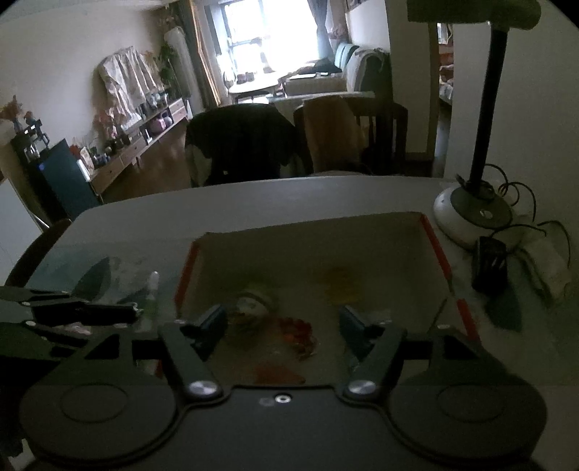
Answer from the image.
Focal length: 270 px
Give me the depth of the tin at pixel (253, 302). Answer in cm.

Maybe 30.6 centimeters.

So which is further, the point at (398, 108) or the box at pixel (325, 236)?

The farther one is the point at (398, 108).

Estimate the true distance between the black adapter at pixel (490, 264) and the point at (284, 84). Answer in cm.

Somewhere around 249.6 centimeters.

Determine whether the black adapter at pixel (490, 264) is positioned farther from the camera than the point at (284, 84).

No.

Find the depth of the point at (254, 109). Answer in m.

Around 1.026 meters.

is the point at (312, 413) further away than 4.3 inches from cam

No.

